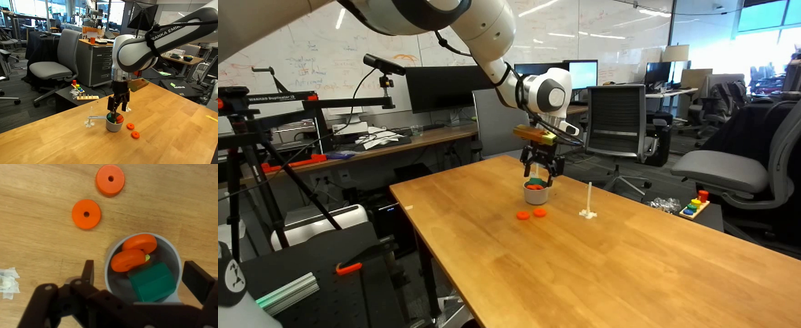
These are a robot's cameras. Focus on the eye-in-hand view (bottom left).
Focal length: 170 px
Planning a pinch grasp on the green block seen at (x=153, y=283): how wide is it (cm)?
4.4 cm wide.
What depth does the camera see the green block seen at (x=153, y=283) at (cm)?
17.9 cm, roughly.
